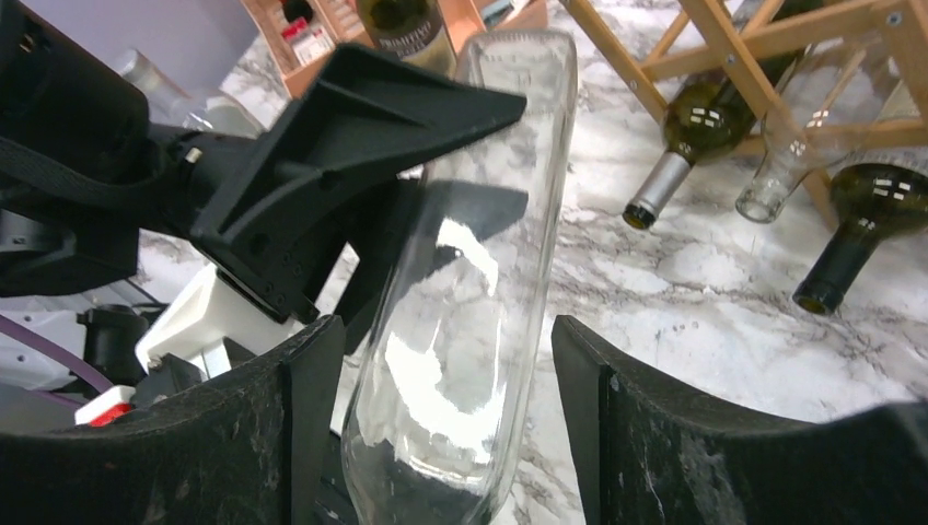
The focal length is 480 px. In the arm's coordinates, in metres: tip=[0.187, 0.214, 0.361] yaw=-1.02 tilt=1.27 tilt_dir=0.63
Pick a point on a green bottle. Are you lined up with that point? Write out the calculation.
Green bottle: at (881, 185)
Spot straight below the gripper: (460, 335)
Gap right in the image ≈ 0.275 m
Gap up in the image ≈ 0.152 m
Image right, in the arm's axes = (cos(yaw), sin(yaw)) = (cos(-1.02), sin(-1.02)) = (0.523, -0.852)
Image up, in the arm's axes = (-sin(yaw), cos(yaw)) = (0.852, 0.523)
Move = gap right · image right + gap up · image up = 0.275 · (0.523, -0.852) + 0.152 · (0.852, 0.523) = (0.273, -0.155) m
Goal = tip + move = (0.187, 0.214) + (0.273, -0.155) = (0.460, 0.059) m
Distance to move = √(0.273² + (-0.155)²) = 0.314 m
Lined up (within 0.02 m)? 0.314 ≥ 0.02, so no
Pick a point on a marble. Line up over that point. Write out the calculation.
Marble: at (677, 289)
Spot straight below the gripper: (460, 335)
Gap right in the image ≈ 0.138 m
Gap up in the image ≈ 0.116 m
Image right, in the arm's axes = (cos(yaw), sin(yaw)) = (cos(-1.02), sin(-1.02)) = (0.523, -0.852)
Image up, in the arm's axes = (-sin(yaw), cos(yaw)) = (0.852, 0.523)
Move = gap right · image right + gap up · image up = 0.138 · (0.523, -0.852) + 0.116 · (0.852, 0.523) = (0.171, -0.057) m
Goal = tip + move = (0.187, 0.214) + (0.171, -0.057) = (0.358, 0.157) m
Distance to move = √(0.171² + (-0.057)²) = 0.180 m
Lined up before moving (within 0.02 m)? 0.180 ≥ 0.02, so no
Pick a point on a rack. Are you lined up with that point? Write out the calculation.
Rack: at (732, 51)
Spot straight below the gripper: (460, 335)
Gap right in the image ≈ 0.173 m
Gap up in the image ≈ 0.245 m
Image right, in the arm's axes = (cos(yaw), sin(yaw)) = (cos(-1.02), sin(-1.02)) = (0.523, -0.852)
Image up, in the arm's axes = (-sin(yaw), cos(yaw)) = (0.852, 0.523)
Move = gap right · image right + gap up · image up = 0.173 · (0.523, -0.852) + 0.245 · (0.852, 0.523) = (0.299, -0.019) m
Goal = tip + move = (0.187, 0.214) + (0.299, -0.019) = (0.486, 0.195) m
Distance to move = √(0.299² + (-0.019)²) = 0.300 m
Lined up (within 0.02 m)? 0.300 ≥ 0.02, so no
